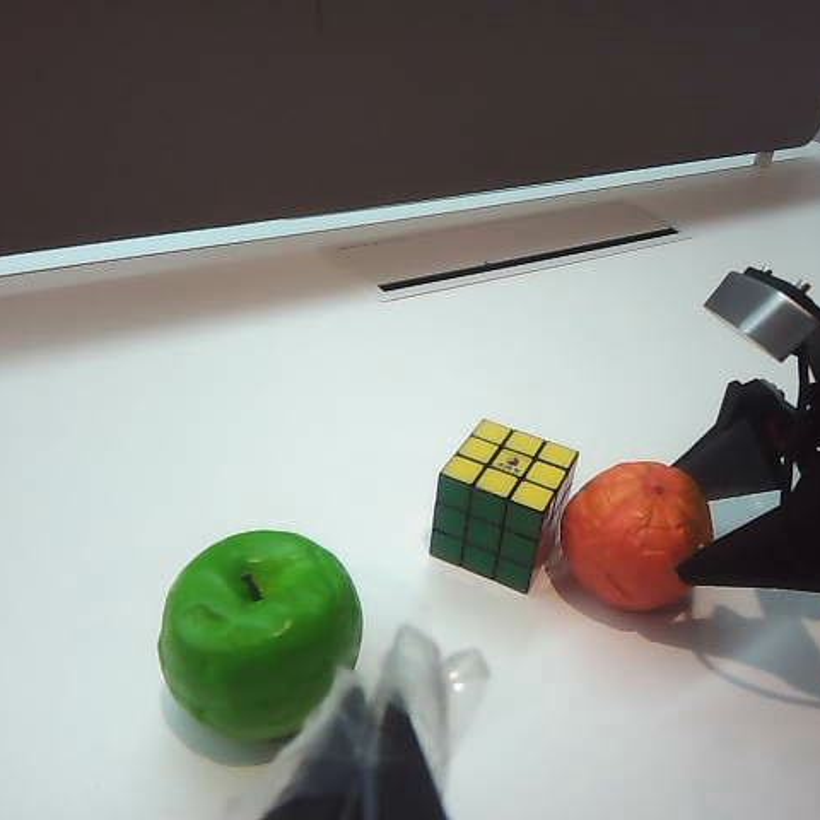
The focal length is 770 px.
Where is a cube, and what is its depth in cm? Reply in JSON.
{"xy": [503, 487], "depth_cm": 38.0}
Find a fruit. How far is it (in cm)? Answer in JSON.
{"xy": [263, 622], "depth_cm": 28.7}
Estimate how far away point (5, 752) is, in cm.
30.9
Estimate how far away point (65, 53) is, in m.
0.549
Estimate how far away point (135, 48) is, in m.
0.572
